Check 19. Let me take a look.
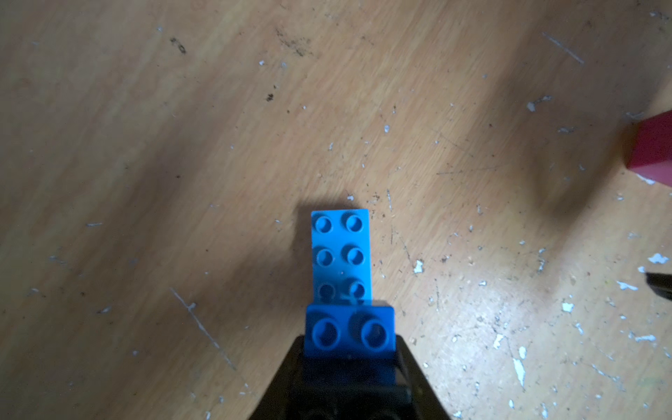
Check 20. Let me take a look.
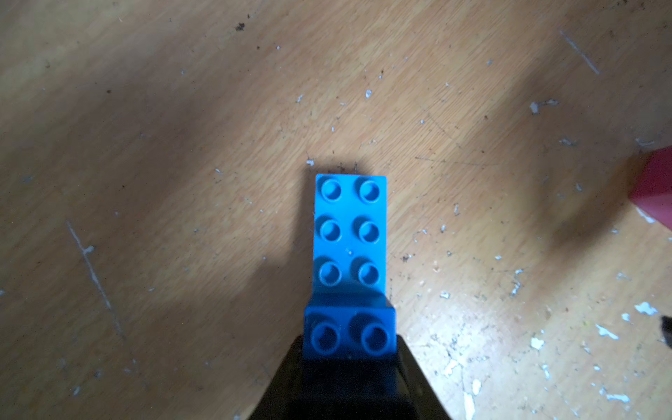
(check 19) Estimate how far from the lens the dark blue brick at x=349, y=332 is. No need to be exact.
The distance between the lens and the dark blue brick at x=349, y=332 is 8 cm.
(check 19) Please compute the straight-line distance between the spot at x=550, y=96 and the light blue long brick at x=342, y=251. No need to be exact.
The Euclidean distance from the spot at x=550, y=96 to the light blue long brick at x=342, y=251 measures 16 cm.
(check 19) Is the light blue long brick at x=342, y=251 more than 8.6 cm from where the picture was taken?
Yes.
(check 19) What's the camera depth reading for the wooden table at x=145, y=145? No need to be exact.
The camera depth at the wooden table at x=145, y=145 is 15 cm.
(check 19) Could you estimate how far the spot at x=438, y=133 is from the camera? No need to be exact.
The camera sees the spot at x=438, y=133 at a depth of 15 cm.
